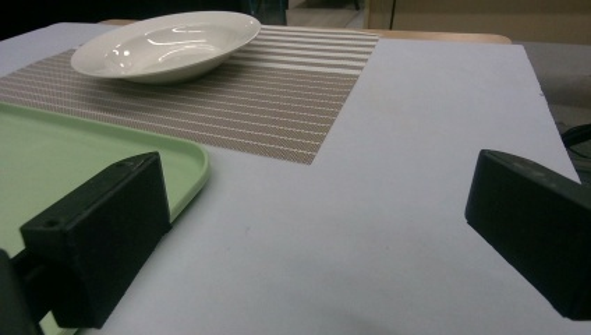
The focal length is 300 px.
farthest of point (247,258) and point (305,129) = Point (305,129)
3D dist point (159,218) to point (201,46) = 37.6 cm
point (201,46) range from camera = 40.2 cm
